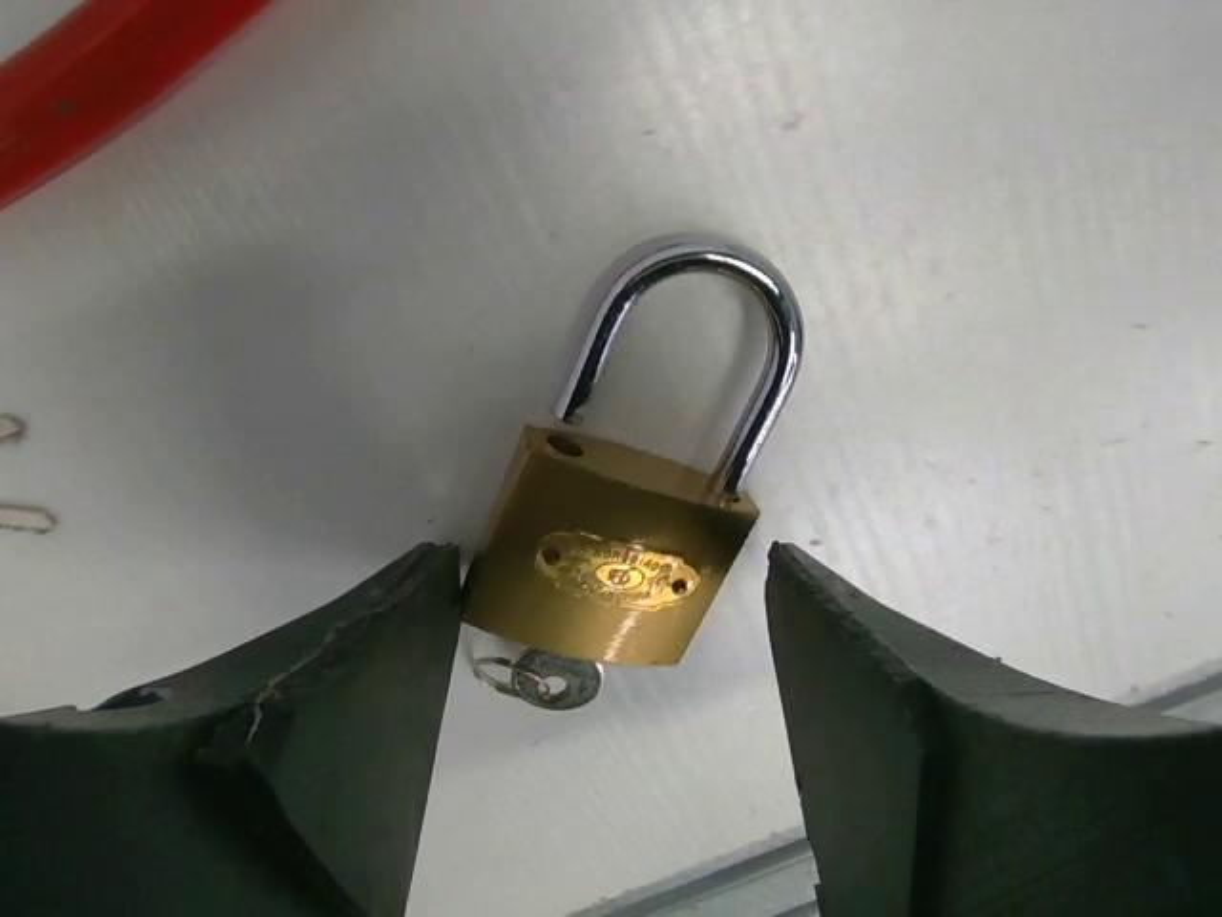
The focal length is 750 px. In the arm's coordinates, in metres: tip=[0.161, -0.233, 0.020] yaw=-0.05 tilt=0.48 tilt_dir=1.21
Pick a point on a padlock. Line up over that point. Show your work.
Padlock: pixel (613, 543)
Spot straight below the gripper: (612, 556)
Gap right in the picture: about -0.001 m
Gap up in the picture: about 0.010 m
Picture right, in the arm's axes = (cos(yaw), sin(yaw)) = (cos(-0.05), sin(-0.05)) = (0.999, -0.050)
Picture up, in the arm's axes = (-sin(yaw), cos(yaw)) = (0.050, 0.999)
Move = gap right * picture right + gap up * picture up = -0.001 * (0.999, -0.050) + 0.010 * (0.050, 0.999) = (0.000, 0.010) m
New position = tip + move = (0.161, -0.233) + (0.000, 0.010) = (0.161, -0.223) m
Distance to move = sqrt(0.000^2 + 0.010^2) = 0.010 m
Lined up already (within 0.02 m)? 0.010 < 0.02, so yes
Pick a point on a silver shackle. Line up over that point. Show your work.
Silver shackle: pixel (673, 256)
Spot straight below the gripper: (612, 556)
Gap right in the picture: about 0.011 m
Gap up in the picture: about 0.058 m
Picture right, in the arm's axes = (cos(yaw), sin(yaw)) = (cos(-0.05), sin(-0.05)) = (0.999, -0.050)
Picture up, in the arm's axes = (-sin(yaw), cos(yaw)) = (0.050, 0.999)
Move = gap right * picture right + gap up * picture up = 0.011 * (0.999, -0.050) + 0.058 * (0.050, 0.999) = (0.014, 0.057) m
New position = tip + move = (0.161, -0.233) + (0.014, 0.057) = (0.175, -0.176) m
Distance to move = sqrt(0.014^2 + 0.057^2) = 0.059 m
Lined up already (within 0.02 m)? 0.059 >= 0.02, so no
